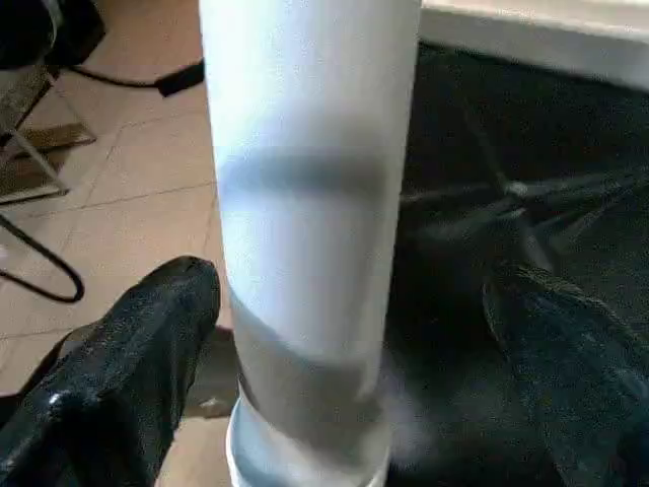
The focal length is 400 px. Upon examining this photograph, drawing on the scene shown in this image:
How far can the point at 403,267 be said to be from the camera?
0.806 ft

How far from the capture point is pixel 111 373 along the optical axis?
0.059m

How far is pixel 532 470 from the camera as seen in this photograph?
16.7 centimetres

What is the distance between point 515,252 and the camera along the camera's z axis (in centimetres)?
23.8

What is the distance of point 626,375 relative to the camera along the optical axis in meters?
0.059

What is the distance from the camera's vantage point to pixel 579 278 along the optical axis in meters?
0.218

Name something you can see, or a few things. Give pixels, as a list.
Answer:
- leg (303, 254)

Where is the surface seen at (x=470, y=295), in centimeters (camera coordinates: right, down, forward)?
(8.2, 2.8, 22.5)

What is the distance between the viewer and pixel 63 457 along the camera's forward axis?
0.053 meters

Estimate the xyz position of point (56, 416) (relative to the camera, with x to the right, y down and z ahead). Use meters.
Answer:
(-0.036, 0.023, 0.053)

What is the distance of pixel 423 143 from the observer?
0.316 m
